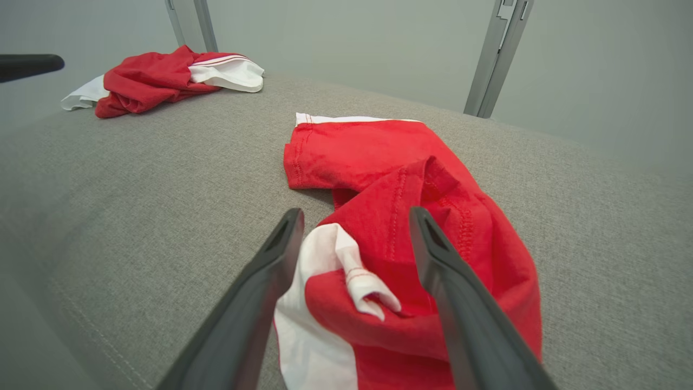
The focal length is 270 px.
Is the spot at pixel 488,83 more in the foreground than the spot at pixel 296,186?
No
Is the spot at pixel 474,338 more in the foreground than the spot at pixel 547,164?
Yes
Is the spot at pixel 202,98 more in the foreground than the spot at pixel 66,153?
No
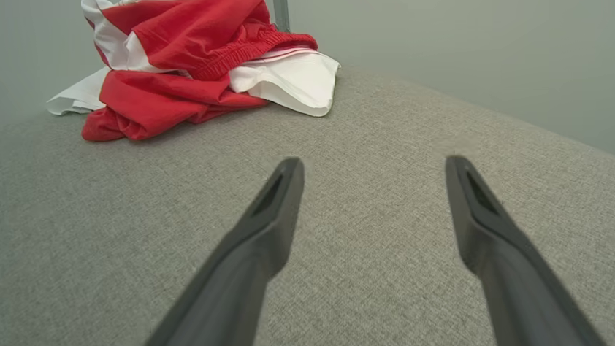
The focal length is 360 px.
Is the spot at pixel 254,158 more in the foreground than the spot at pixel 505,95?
Yes
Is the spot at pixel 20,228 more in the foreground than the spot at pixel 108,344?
No
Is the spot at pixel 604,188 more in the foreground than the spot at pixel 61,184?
Yes
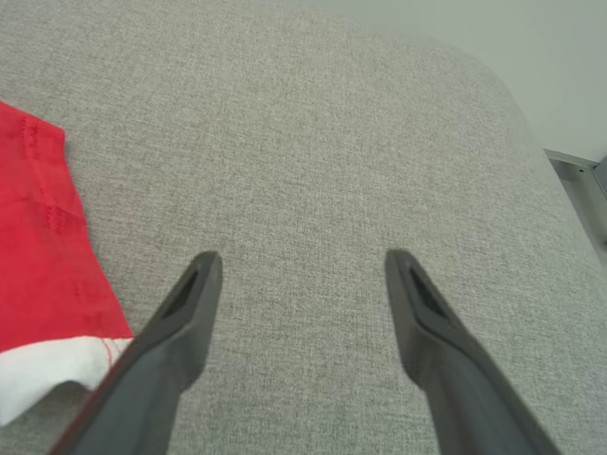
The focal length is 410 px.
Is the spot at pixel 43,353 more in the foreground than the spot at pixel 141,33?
Yes
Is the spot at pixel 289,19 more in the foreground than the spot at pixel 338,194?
No
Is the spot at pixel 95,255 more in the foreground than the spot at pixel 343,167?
Yes
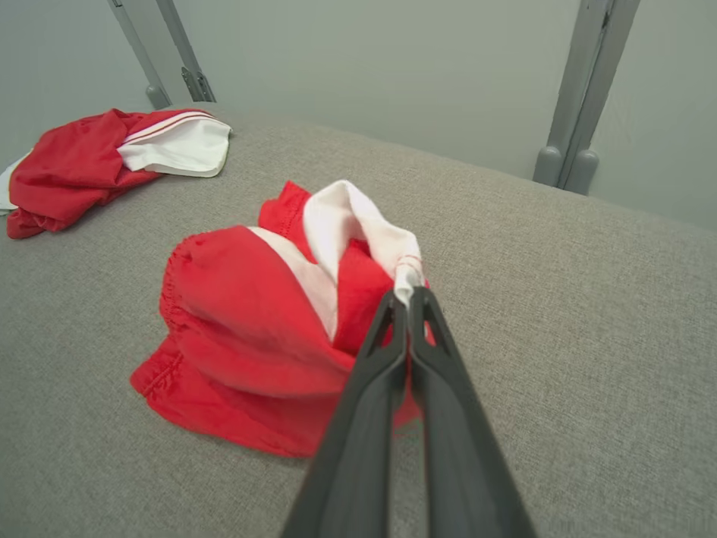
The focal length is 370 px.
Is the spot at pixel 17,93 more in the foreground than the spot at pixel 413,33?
No
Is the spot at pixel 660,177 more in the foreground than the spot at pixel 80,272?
No
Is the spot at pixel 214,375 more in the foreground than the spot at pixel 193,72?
Yes
